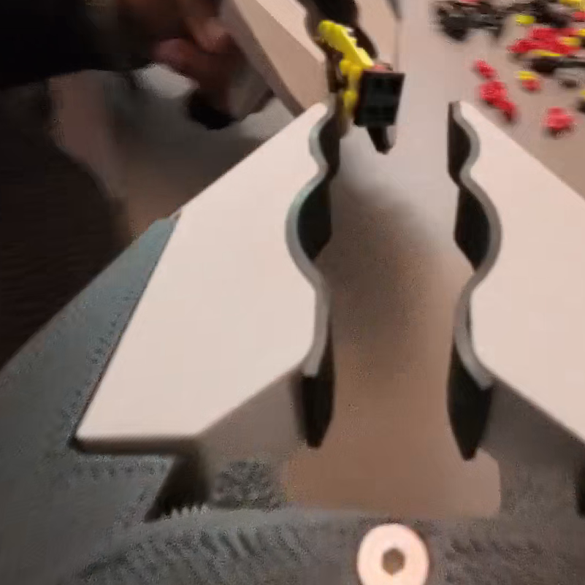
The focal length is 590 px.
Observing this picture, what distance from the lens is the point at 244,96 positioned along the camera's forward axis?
215mm

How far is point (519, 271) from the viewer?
8.2cm

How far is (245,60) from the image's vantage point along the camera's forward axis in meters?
0.21

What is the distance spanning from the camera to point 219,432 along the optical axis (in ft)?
0.23

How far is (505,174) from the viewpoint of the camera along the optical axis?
98mm

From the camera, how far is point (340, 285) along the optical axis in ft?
0.89

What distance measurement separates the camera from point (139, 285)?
0.09 m

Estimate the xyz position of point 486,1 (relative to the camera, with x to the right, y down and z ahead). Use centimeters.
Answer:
(12.7, -19.3, 34.5)

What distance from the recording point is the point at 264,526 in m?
0.06

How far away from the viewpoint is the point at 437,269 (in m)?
0.26

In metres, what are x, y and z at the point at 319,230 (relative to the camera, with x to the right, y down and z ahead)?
(0.005, -0.012, 0.107)
